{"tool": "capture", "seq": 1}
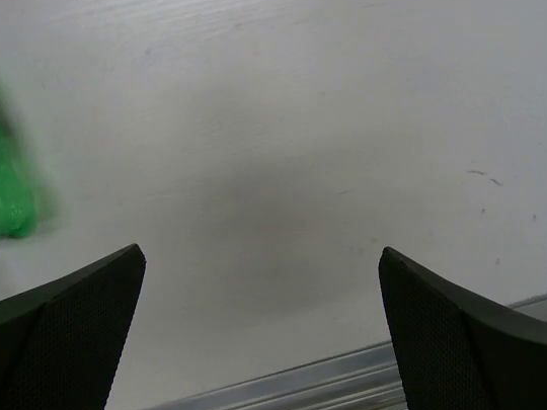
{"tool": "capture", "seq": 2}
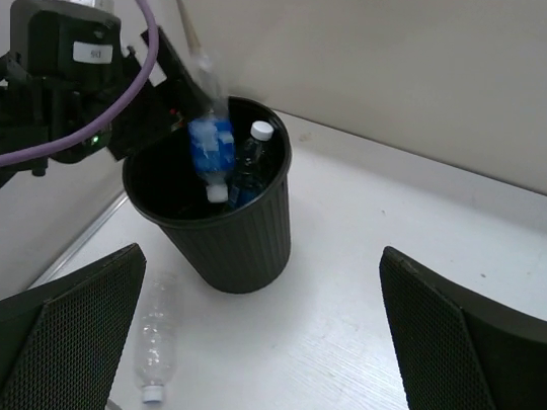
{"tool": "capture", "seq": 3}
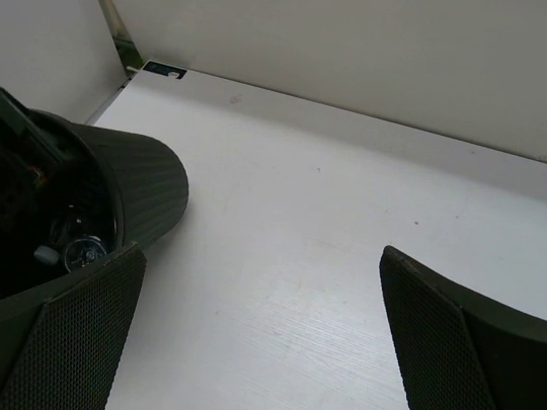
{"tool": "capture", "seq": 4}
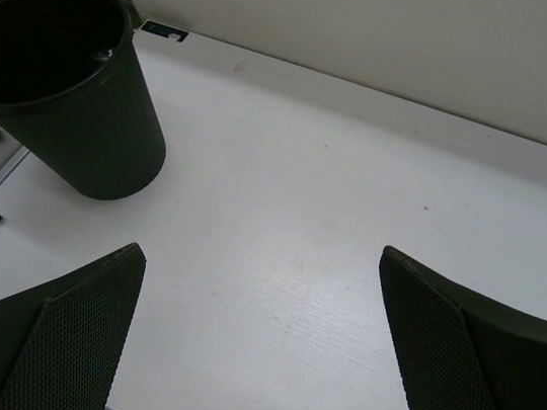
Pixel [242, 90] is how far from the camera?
794 mm

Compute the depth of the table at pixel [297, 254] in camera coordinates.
632 mm

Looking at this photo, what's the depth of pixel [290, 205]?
673 mm

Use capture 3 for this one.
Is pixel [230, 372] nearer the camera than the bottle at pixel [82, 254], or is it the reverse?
The bottle at pixel [82, 254]

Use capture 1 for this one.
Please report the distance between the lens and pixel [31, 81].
269 mm

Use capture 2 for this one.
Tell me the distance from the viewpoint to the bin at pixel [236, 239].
535 mm

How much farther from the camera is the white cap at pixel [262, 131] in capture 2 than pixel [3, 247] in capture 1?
266 mm

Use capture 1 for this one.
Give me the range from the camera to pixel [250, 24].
274 mm

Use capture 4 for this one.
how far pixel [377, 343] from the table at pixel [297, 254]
177 mm

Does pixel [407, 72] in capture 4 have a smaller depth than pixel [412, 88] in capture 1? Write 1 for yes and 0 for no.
0

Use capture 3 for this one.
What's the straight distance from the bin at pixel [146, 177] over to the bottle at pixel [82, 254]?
121 mm

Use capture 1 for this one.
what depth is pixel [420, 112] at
307 mm

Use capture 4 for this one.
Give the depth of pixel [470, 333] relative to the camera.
79 mm

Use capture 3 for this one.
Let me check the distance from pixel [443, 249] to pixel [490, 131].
250 mm

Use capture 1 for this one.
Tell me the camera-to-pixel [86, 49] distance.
266 mm

